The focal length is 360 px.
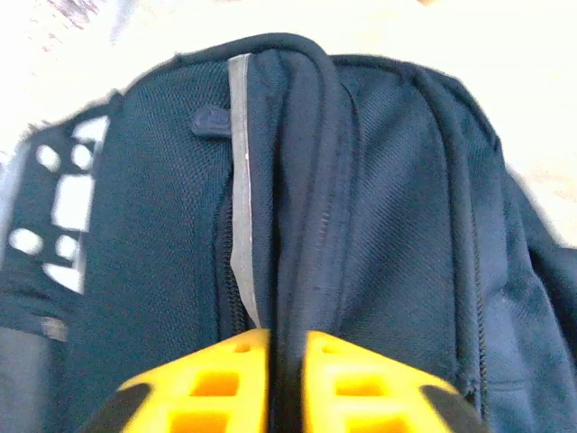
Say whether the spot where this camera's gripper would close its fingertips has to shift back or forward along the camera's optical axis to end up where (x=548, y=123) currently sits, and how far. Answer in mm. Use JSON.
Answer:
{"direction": "forward", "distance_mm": 166}

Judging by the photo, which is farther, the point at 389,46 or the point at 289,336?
the point at 389,46

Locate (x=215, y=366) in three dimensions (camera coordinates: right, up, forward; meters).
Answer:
(-0.014, -0.030, 0.071)

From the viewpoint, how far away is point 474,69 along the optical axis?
296 mm

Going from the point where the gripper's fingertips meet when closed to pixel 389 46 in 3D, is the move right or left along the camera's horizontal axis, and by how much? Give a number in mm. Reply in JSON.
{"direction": "right", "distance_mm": 102}

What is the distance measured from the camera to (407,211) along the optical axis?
117mm

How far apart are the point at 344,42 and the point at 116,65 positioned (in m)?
0.332

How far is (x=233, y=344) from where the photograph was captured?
0.081 meters

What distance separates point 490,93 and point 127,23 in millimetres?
509

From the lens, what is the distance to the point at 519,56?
286 mm

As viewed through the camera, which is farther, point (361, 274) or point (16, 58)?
point (16, 58)

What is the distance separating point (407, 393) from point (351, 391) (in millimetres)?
14

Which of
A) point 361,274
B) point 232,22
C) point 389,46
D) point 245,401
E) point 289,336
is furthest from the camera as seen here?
point 232,22

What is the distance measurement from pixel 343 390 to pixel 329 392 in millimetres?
10

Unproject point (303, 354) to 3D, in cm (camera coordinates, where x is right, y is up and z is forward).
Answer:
(0.5, -3.0, 7.9)

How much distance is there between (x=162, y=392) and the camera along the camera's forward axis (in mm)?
61

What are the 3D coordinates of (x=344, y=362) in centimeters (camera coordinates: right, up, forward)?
(1.3, -2.9, 7.2)

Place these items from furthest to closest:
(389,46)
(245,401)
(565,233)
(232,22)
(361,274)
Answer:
(232,22) > (389,46) > (565,233) > (361,274) > (245,401)

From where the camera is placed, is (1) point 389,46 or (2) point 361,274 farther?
(1) point 389,46

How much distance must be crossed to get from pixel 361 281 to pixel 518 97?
0.254m

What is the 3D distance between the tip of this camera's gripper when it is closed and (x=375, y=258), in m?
0.042

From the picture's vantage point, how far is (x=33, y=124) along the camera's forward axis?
17.25 inches

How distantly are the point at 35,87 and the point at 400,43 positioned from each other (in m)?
0.431

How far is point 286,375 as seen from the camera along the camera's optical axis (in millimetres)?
78

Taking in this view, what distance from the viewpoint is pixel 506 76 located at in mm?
284

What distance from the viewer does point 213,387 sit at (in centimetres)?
7.3

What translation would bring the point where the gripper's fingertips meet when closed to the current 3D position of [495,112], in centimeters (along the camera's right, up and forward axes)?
(16.7, 11.9, 18.3)
